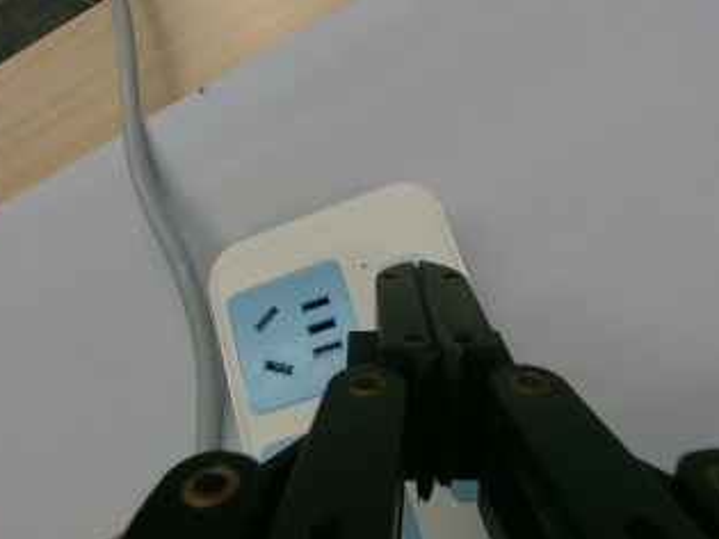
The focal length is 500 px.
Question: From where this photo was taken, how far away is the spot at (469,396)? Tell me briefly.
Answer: 3.1 inches or so.

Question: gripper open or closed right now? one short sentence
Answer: The gripper looks closed, with its fingers together.

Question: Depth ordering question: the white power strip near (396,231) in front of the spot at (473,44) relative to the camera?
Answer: yes

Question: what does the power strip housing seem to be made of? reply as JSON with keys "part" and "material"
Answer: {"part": "power strip housing", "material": "plastic"}

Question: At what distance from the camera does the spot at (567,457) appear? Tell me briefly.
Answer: Depth: 2.2 inches.

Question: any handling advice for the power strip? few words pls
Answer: grip the casing, avoid the slots

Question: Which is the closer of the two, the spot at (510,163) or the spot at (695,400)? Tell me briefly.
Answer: the spot at (695,400)

